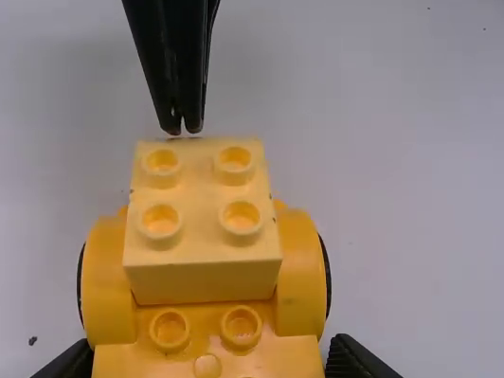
> Work out how much the end effector should move sideways and vertically to point at the pale yellow block near (203, 210).
(1) 0 cm left, 4 cm down
(2) 0 cm left, 4 cm up
(2)
